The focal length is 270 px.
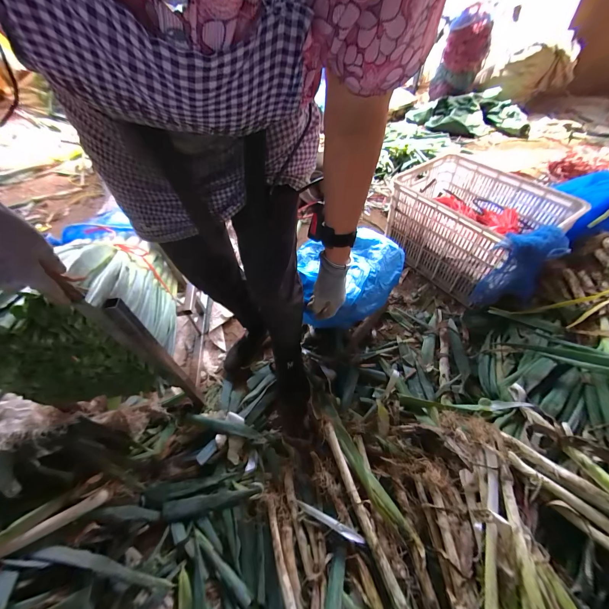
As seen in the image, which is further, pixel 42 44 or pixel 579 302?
pixel 579 302

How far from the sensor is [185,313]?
2.708ft

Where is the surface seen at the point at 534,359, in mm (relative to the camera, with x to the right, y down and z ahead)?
(616, 146, 721)

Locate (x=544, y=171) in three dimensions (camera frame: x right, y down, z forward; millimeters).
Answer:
(1361, -751, 1526)

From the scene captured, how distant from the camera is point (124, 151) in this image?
373 mm

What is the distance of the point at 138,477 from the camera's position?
0.690 m

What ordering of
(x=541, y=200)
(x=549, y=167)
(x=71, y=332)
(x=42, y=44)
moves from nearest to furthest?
(x=42, y=44) → (x=71, y=332) → (x=541, y=200) → (x=549, y=167)

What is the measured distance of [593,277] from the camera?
0.799 metres

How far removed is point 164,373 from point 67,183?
1.750 meters

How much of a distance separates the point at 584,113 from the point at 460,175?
164.8cm

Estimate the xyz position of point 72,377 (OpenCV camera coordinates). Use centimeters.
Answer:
(-49.4, 15.6, 57.4)

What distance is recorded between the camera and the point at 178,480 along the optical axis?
2.320ft

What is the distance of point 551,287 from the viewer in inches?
33.87

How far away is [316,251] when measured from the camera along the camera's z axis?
32.91 inches

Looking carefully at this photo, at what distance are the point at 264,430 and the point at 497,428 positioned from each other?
599 millimetres

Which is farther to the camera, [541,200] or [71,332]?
[541,200]

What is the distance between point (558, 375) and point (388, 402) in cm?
45.2

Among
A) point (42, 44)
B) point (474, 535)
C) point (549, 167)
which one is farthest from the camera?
point (549, 167)

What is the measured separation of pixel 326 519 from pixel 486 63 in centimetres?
284.7

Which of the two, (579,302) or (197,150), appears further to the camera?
(579,302)

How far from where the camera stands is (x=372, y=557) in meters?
0.557

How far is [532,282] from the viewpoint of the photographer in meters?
0.836

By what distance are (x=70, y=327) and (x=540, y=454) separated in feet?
3.208
